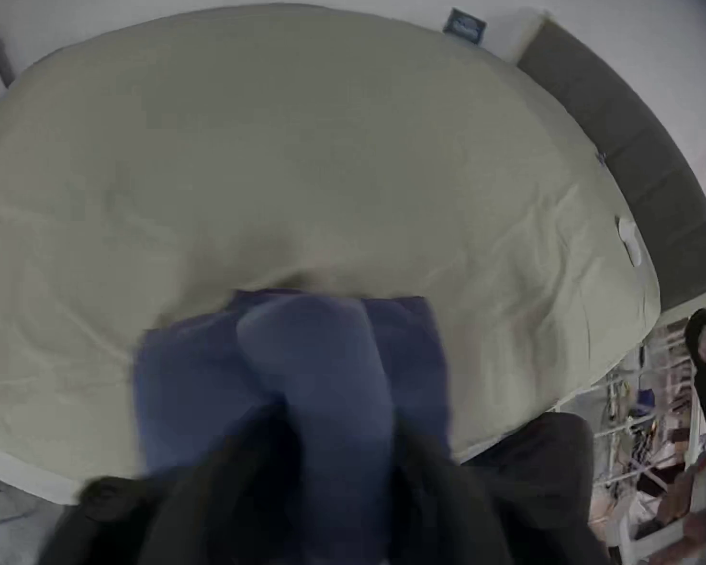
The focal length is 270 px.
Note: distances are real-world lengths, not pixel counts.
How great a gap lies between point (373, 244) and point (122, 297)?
25.0 centimetres

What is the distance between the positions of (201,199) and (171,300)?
0.110 m

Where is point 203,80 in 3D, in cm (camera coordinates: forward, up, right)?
(31.4, 33.1, -23.4)

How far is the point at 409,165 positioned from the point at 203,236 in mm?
260

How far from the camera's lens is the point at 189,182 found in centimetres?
24.5

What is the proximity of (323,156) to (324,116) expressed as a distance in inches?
3.41

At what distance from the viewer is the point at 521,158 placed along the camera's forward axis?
42.3cm

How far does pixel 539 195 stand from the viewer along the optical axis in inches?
15.57

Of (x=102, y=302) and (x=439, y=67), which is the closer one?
(x=102, y=302)

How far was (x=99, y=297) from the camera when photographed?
0.180 m

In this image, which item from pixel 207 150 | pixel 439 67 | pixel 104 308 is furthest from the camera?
pixel 439 67

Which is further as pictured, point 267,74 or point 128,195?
point 267,74

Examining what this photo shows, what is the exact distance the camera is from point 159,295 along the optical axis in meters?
0.199

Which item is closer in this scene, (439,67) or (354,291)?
(354,291)

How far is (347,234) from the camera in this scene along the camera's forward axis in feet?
0.878

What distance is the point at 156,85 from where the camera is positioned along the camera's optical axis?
0.957 feet

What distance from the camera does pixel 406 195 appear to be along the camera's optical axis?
30.8 centimetres

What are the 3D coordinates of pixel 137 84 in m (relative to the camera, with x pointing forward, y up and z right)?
(0.286, 0.352, -0.369)

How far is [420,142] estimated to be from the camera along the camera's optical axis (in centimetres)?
35.5

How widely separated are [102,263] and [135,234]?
0.046m

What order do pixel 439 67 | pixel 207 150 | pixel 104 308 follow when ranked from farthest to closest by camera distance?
pixel 439 67, pixel 207 150, pixel 104 308

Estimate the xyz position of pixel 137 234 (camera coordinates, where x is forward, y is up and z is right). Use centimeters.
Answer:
(21.0, 4.8, -21.3)

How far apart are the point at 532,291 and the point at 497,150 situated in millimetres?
263
